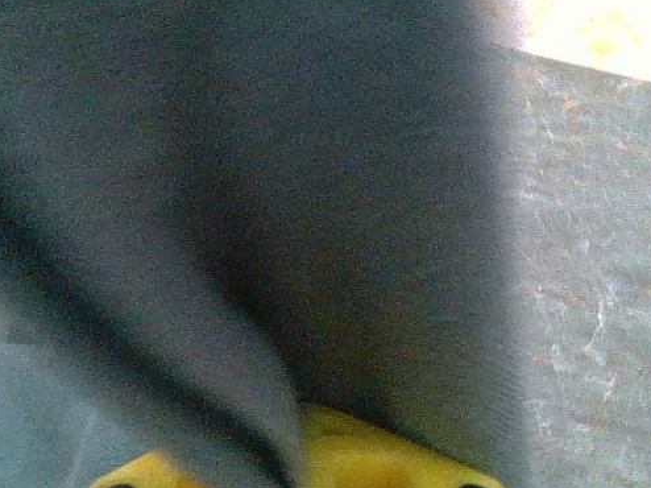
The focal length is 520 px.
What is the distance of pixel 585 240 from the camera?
0.398 m

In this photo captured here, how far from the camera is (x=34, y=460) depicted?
0.253 meters

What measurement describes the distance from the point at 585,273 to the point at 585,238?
0.036 m

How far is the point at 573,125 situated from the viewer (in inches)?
19.63

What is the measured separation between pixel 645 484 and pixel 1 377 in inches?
13.71

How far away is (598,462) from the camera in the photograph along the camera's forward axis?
0.944ft

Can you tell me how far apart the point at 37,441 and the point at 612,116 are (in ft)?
1.772

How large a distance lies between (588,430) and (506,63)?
0.420m

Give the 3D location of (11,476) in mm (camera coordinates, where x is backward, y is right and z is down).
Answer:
(-249, -157, 117)

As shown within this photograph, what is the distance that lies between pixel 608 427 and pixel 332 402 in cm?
27.8

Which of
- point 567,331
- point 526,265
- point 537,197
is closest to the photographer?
point 567,331

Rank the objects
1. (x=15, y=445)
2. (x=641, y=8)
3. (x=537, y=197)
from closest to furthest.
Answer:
(x=15, y=445) < (x=537, y=197) < (x=641, y=8)

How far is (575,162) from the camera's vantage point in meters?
0.460

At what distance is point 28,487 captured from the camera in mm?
248

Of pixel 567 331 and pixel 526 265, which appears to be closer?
pixel 567 331

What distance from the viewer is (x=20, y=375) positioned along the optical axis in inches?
10.85

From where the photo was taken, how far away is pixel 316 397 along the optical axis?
86 millimetres

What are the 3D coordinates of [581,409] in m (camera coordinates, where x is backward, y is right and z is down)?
(-0.308, 0.149, 0.096)

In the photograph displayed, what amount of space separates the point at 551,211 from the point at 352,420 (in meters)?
0.383

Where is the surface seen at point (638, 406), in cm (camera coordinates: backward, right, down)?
(-30.8, 18.1, 9.4)

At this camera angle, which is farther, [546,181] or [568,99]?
[568,99]

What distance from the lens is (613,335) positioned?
34.1cm
